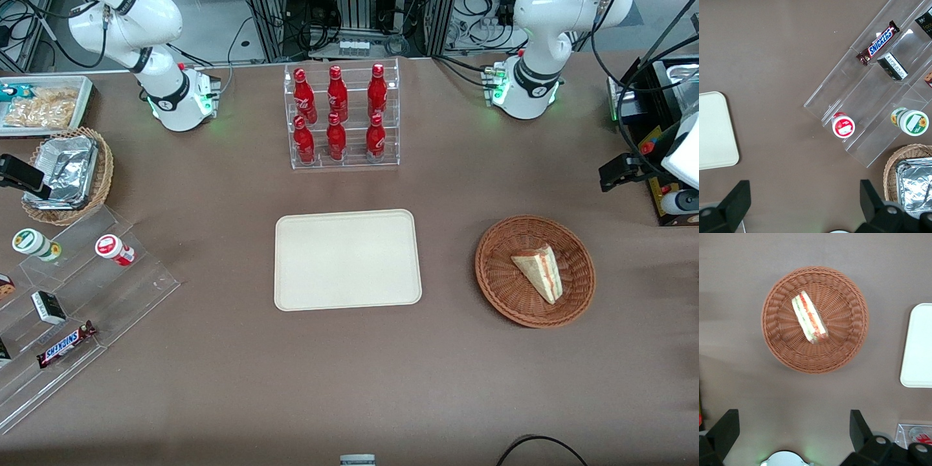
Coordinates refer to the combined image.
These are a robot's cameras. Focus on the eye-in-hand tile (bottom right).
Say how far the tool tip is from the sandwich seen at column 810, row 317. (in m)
Around 0.33 m to the sandwich seen at column 810, row 317.
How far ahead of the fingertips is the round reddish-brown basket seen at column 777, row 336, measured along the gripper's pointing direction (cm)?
Approx. 41 cm.
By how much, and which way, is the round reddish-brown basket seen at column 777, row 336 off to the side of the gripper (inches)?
It comes to 3 in to the left.
